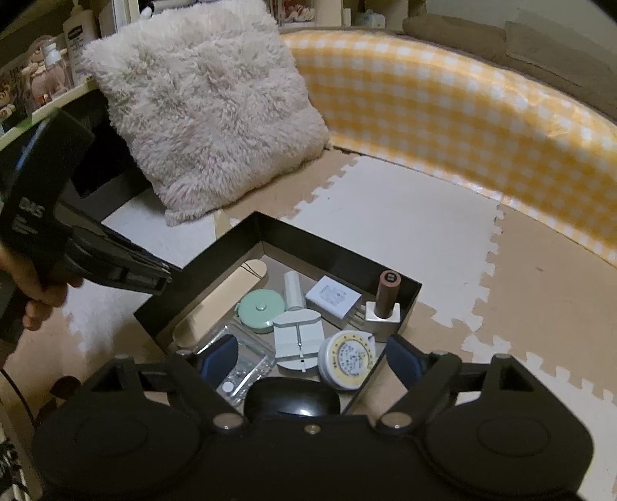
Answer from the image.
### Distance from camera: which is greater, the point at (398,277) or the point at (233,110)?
The point at (233,110)

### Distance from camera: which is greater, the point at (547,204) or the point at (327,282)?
The point at (547,204)

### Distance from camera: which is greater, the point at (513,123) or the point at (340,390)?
The point at (513,123)

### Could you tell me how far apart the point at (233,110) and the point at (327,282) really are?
~283mm

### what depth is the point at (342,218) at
~399mm

